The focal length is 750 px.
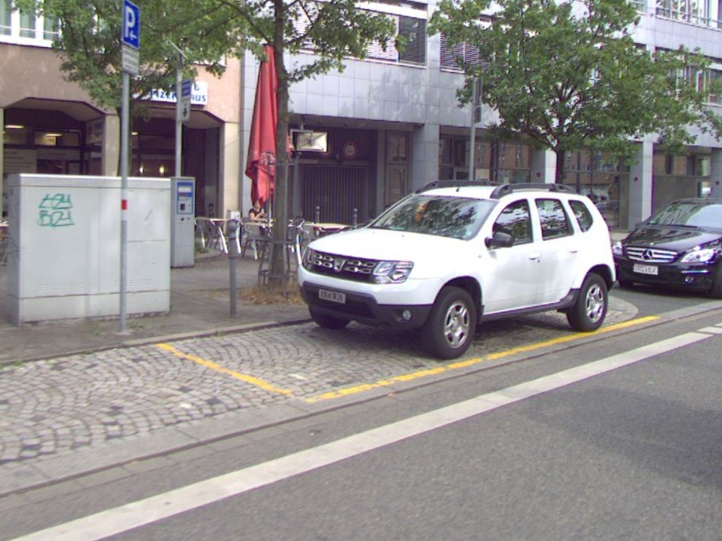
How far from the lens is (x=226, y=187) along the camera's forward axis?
21.2m

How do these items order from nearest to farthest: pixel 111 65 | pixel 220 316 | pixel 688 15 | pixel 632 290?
pixel 220 316 < pixel 632 290 < pixel 111 65 < pixel 688 15

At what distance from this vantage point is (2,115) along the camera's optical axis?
19338mm

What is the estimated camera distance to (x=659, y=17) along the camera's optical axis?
32.5 metres

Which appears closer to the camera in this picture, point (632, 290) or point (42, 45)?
point (632, 290)

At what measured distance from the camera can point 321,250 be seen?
780cm

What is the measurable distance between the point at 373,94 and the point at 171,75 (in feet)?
35.2

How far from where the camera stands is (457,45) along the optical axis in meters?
25.9

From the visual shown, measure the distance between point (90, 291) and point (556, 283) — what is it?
507 centimetres

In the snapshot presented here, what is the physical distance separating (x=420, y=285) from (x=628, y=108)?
1607 centimetres

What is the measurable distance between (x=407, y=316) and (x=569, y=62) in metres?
16.4

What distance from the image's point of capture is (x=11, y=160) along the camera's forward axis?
1959cm

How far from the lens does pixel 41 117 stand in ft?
65.6

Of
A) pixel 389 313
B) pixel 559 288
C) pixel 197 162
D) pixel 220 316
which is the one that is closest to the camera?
pixel 389 313

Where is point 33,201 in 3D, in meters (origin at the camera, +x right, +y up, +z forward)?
(-3.33, 0.66, 7.25)

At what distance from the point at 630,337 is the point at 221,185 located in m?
14.4

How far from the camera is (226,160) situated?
21083mm

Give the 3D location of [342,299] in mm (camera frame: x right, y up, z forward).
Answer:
(-195, -268, 7507)

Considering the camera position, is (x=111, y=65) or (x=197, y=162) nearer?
(x=111, y=65)

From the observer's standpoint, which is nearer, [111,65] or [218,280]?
[218,280]

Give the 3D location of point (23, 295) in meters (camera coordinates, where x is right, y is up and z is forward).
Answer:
(-3.41, -0.26, 7.27)

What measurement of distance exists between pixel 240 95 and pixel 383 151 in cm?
769

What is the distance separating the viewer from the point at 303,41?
35.1ft
